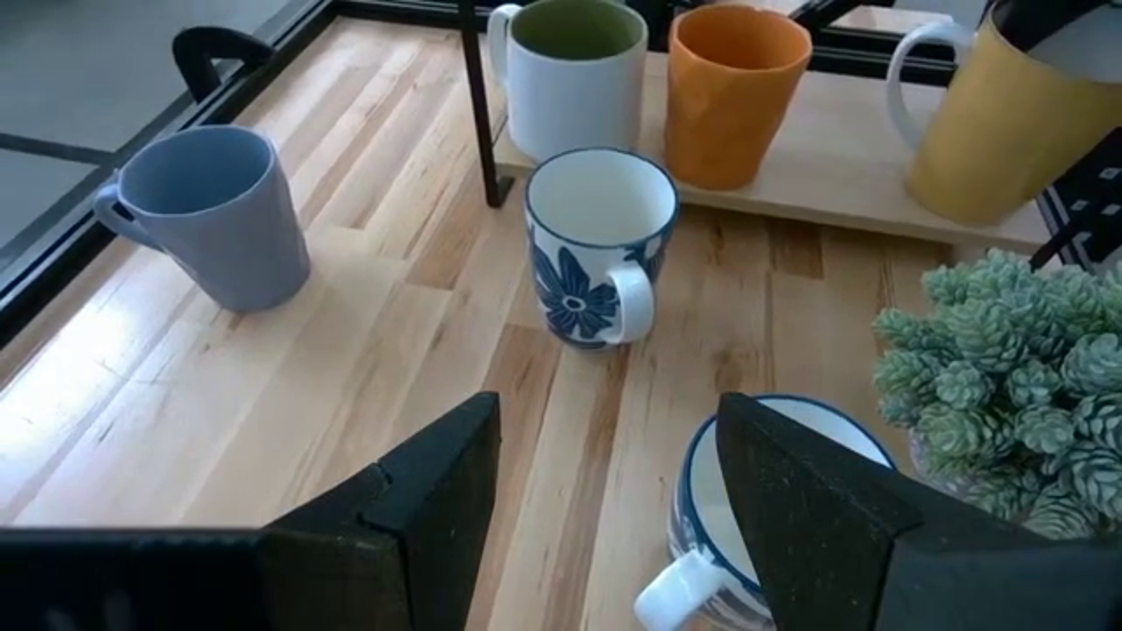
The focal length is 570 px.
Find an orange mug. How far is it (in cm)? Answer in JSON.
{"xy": [738, 44], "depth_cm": 39.3}
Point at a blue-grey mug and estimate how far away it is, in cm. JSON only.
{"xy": [602, 195], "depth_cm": 34.8}
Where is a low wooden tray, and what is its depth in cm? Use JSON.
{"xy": [831, 172], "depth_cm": 43.3}
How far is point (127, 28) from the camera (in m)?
2.418
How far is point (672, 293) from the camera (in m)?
0.416
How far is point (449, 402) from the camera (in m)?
0.357
